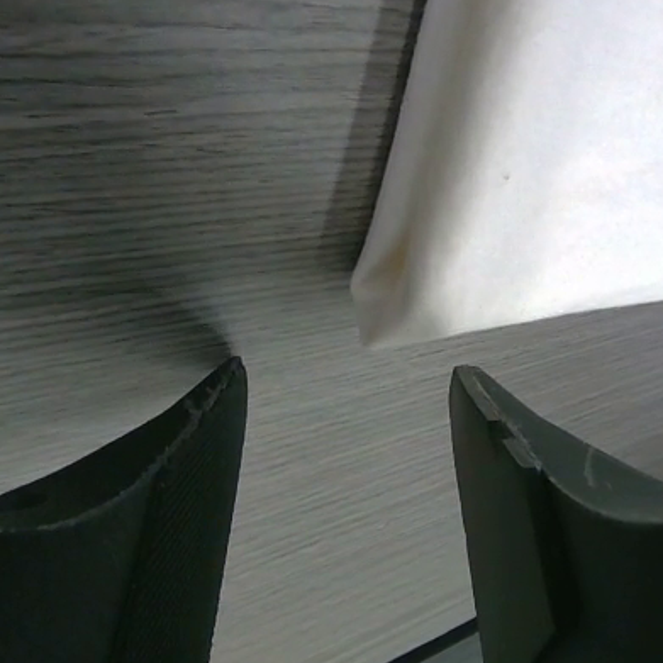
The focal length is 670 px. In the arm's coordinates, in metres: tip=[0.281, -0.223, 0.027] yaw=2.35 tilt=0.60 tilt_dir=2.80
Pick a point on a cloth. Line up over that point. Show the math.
Cloth: pixel (658, 83)
Spot straight below the gripper: (315, 330)
Gap right in the picture ≈ 0.073 m
Gap up in the picture ≈ 0.054 m
Picture right, in the arm's axes = (cos(yaw), sin(yaw)) = (cos(2.35), sin(2.35)) = (-0.703, 0.711)
Picture up, in the arm's axes = (-sin(yaw), cos(yaw)) = (-0.711, -0.703)
Move = gap right * picture right + gap up * picture up = 0.073 * (-0.703, 0.711) + 0.054 * (-0.711, -0.703) = (-0.090, 0.014) m
Target = tip + move = (0.281, -0.223) + (-0.090, 0.014) = (0.191, -0.209) m
Distance to move = sqrt((-0.090)^2 + 0.014^2) = 0.091 m
Lined up already (within 0.02 m)? 0.091 >= 0.02, so no
